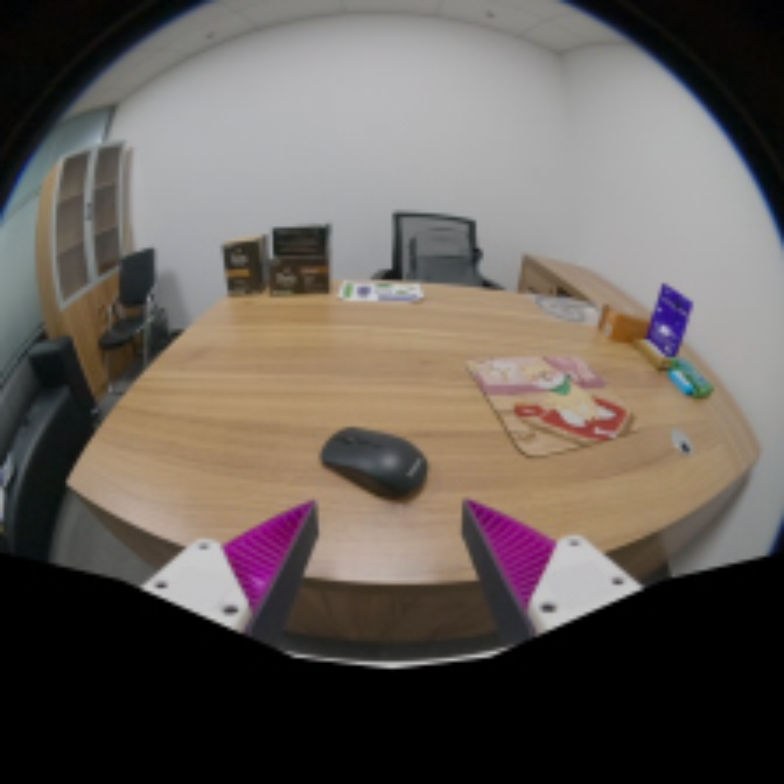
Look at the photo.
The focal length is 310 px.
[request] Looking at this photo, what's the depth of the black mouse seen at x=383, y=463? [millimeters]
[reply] 279mm
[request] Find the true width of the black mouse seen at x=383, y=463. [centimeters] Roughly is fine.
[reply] 5cm
